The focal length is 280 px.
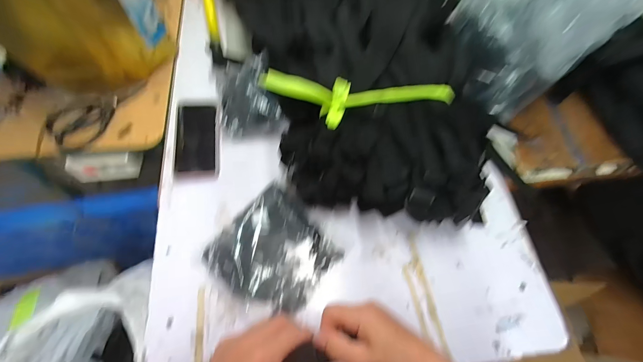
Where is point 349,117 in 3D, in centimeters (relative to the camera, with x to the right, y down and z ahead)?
(4.0, -9.0, 39.8)

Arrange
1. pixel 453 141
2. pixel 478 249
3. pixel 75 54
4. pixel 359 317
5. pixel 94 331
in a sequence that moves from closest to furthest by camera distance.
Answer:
pixel 359 317 → pixel 453 141 → pixel 478 249 → pixel 75 54 → pixel 94 331

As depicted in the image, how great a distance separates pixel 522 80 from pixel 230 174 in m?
0.532

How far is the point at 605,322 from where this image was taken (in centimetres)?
72.7

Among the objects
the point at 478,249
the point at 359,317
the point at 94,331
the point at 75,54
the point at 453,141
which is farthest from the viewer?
the point at 94,331

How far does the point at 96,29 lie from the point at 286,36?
12.29 inches

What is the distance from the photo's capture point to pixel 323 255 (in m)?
0.446

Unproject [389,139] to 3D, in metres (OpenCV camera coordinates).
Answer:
(0.100, -0.060, 0.407)

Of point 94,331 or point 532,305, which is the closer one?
point 532,305

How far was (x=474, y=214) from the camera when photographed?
48.4 centimetres

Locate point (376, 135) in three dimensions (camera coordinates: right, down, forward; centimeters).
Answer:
(8.0, -6.5, 40.4)

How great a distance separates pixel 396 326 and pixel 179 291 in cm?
31.9

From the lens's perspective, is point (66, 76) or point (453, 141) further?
point (66, 76)

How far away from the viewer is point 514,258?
45.8cm

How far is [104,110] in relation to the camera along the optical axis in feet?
1.740

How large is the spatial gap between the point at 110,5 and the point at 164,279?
1.444ft

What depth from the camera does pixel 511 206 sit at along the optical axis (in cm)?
49.0

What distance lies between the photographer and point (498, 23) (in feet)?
1.517

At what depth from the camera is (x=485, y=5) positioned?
48.4 centimetres

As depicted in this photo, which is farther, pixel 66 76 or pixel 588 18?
pixel 66 76

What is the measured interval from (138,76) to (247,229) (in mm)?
395

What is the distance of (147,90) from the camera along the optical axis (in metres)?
0.558

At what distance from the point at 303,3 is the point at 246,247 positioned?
46.0cm
